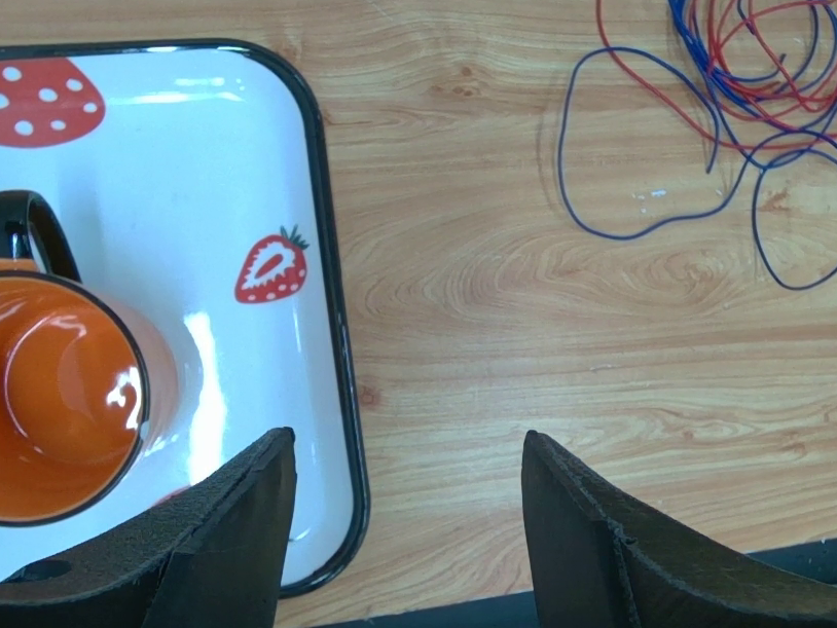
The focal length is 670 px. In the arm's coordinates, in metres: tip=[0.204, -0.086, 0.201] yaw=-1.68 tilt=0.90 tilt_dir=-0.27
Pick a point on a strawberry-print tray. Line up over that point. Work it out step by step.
Strawberry-print tray: pixel (339, 374)
Where the gripper would land: (341, 406)
Gap right in the image ≈ -0.001 m
Gap up in the image ≈ 0.016 m
Image right, in the arm's axes = (cos(yaw), sin(yaw)) = (cos(-1.68), sin(-1.68)) = (-0.109, -0.994)
Image up, in the arm's axes = (-sin(yaw), cos(yaw)) = (0.994, -0.109)
Move = gap right × image right + gap up × image up = -0.001 × (-0.109, -0.994) + 0.016 × (0.994, -0.109) = (0.016, -0.001) m
Goal = tip + move = (0.204, -0.086) + (0.016, -0.001) = (0.220, -0.087) m
Length of the move = √(0.016² + (-0.001)²) = 0.016 m
Lined up already (within 0.02 m)? 0.016 < 0.02, so yes
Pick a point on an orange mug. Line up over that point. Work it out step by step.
Orange mug: pixel (7, 398)
Where the gripper would land: (341, 406)
Gap right in the image ≈ -0.150 m
Gap up in the image ≈ 0.005 m
Image right, in the arm's axes = (cos(yaw), sin(yaw)) = (cos(-1.68), sin(-1.68)) = (-0.109, -0.994)
Image up, in the arm's axes = (-sin(yaw), cos(yaw)) = (0.994, -0.109)
Move = gap right × image right + gap up × image up = -0.150 × (-0.109, -0.994) + 0.005 × (0.994, -0.109) = (0.021, 0.149) m
Goal = tip + move = (0.204, -0.086) + (0.021, 0.149) = (0.225, 0.063) m
Length of the move = √(0.021² + 0.149²) = 0.150 m
Lined up already (within 0.02 m)? 0.150 ≥ 0.02, so no
